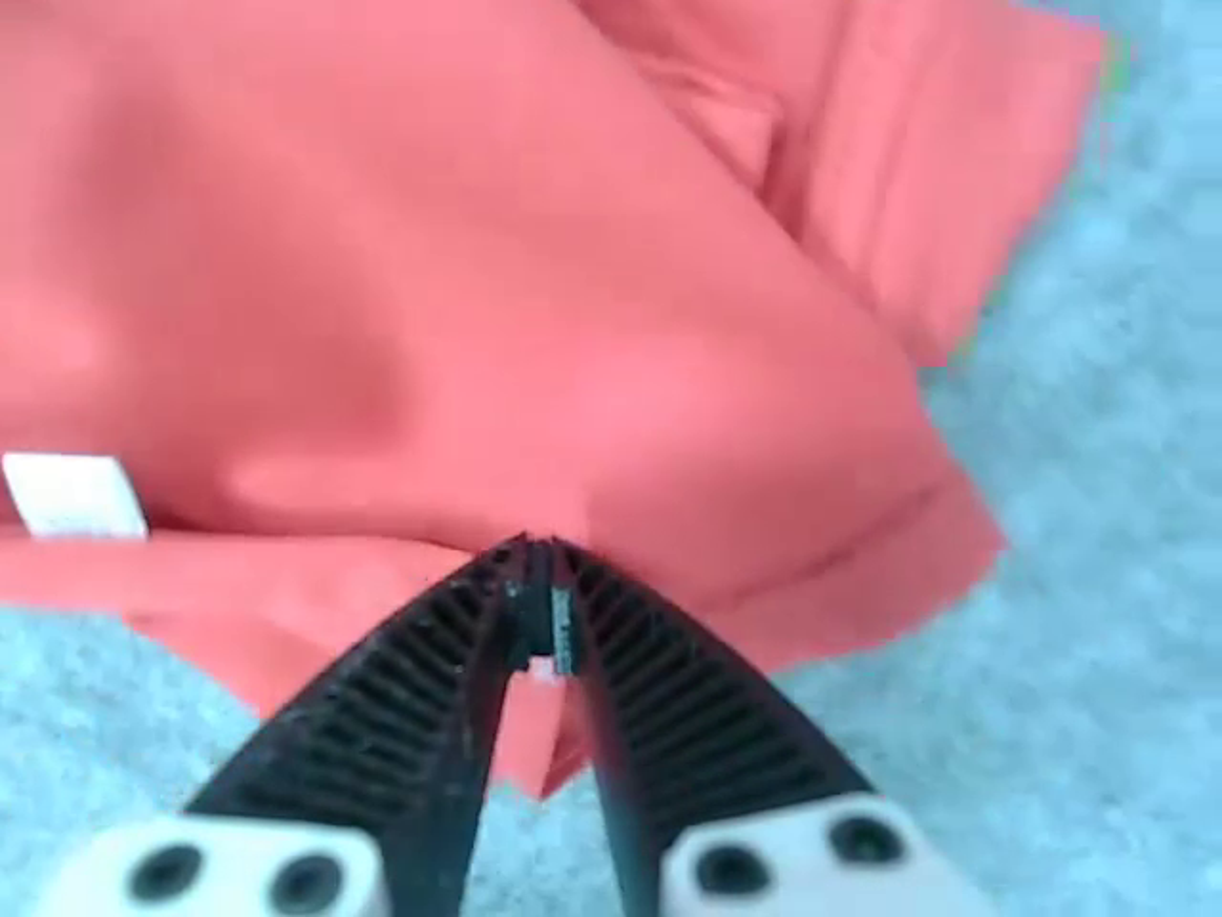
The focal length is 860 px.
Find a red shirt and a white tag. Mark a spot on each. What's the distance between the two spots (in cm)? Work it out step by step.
Red shirt: pixel (480, 287), depth ≈ 13.6 cm
White tag: pixel (75, 497), depth ≈ 14.9 cm
Difference in the image plane ≈ 7.9 cm
Depth difference = 14.9 - 13.6 = 1.3 cm
Total distance = sqrt(difference in the image plane^2 + depth difference^2) = sqrt(7.9^2 + 1.3^2) = 8.0 cm
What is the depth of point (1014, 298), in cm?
13.4
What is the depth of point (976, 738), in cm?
17.7
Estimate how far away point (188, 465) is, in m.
0.152
